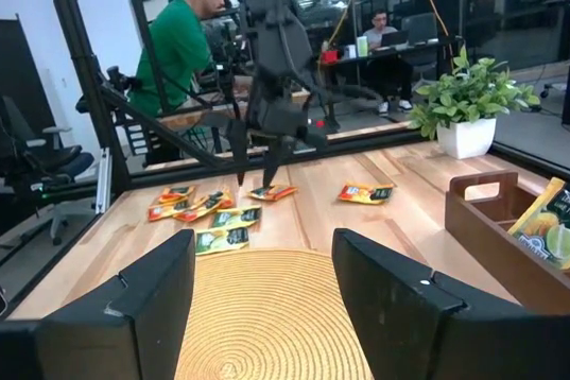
Projected onto the approach axis, the distance from the fingertips to the lemon tea sachet located at (545, 228) comes to 165 millimeters.
Relative to my fingers, the lemon tea sachet located at (545, 228) is on my right.
